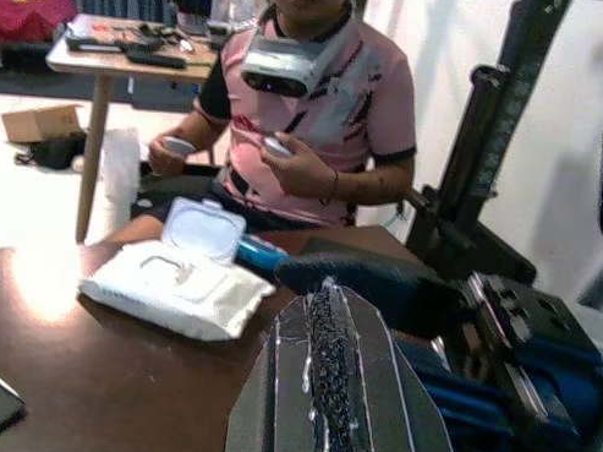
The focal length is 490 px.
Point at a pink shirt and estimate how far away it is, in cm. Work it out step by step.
Position in the image: (356, 118)
Edge pixels: (230, 124), (414, 121)
Size in the image = √((414 − 230)² + (124 − 121)²) = 184 px
Physical size ≈ 35.7 cm
Distance = focal length × physical size / size in the image = 490 × 35.7 / 184 = 95.1 cm
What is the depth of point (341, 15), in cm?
90.9
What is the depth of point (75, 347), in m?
0.405
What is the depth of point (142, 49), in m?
1.188
